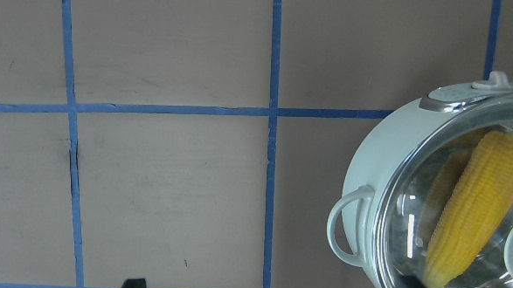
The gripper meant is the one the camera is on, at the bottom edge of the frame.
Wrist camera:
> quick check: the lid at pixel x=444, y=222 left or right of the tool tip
The answer is right.
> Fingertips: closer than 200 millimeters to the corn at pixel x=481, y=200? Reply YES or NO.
NO
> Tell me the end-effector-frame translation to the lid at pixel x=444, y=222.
It's 199 millimeters right, 52 millimeters down and 245 millimeters forward.
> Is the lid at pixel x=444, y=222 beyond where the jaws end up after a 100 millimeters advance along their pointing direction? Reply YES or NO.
YES
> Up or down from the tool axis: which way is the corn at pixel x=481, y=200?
The gripper should go down.
